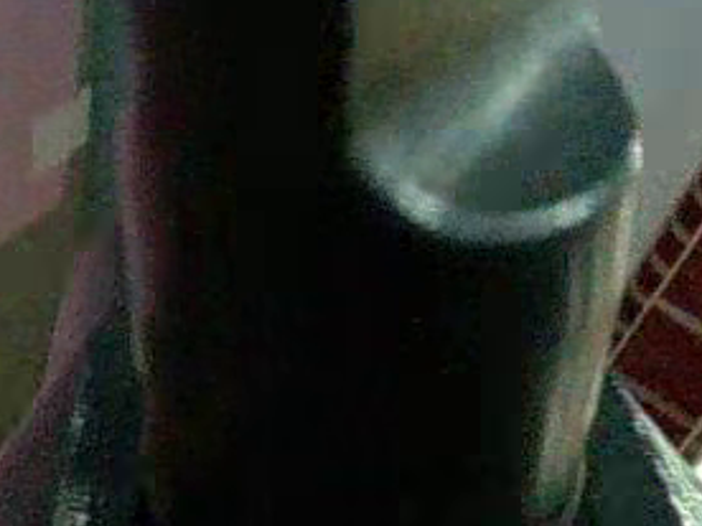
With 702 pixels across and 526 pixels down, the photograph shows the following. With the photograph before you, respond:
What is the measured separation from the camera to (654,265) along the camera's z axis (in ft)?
1.395

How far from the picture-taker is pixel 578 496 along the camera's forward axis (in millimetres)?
65

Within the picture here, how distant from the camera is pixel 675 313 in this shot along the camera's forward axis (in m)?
0.421

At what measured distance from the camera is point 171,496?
0.194ft
